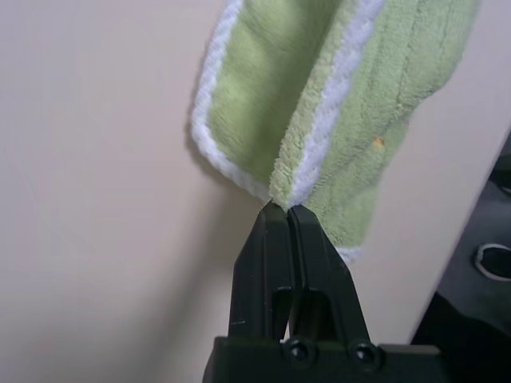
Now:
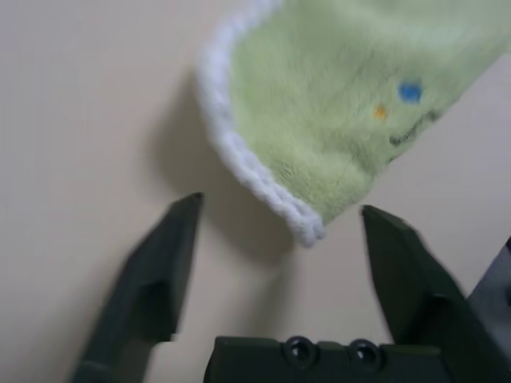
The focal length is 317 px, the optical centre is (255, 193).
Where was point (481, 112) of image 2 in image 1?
[435, 113]
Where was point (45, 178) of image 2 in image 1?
[68, 292]
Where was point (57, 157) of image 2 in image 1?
[70, 274]
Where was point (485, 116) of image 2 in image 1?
[439, 116]
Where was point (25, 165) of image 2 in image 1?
[46, 289]
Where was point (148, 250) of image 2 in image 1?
on the gripper
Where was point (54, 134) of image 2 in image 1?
[60, 256]
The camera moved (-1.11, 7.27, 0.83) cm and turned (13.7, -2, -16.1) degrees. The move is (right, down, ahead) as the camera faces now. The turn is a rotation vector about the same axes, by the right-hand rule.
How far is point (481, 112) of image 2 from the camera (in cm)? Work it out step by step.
Match in image 1: (435, 113)
Lens distortion: small
Without the rotation = (435, 113) rotated by (-13.7, 2, 16.1) degrees = (452, 243)
Shift in y = 243 - 112 = 131 px
Pixels from centre = 243 - 193 = 50 px
Depth = (focal length * move down - pixels from centre * move ahead) / shift = (317 * 7.27 - 50 * 0.83) / 131 = (2304.59 - 41.5) / 131 = 2263.09 / 131 = 17.3 cm
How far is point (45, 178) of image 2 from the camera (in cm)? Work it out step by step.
Match in image 1: (68, 292)
Lens distortion: small
Without the rotation = (68, 292) rotated by (-13.7, 2, 16.1) degrees = (35, 318)
Shift in y = 318 - 178 = 140 px
Pixels from centre = 318 - 193 = 125 px
Depth = (focal length * move down - pixels from centre * move ahead) / shift = (317 * 7.27 - 125 * 0.83) / 140 = (2304.59 - 103.75) / 140 = 2200.84 / 140 = 15.7 cm
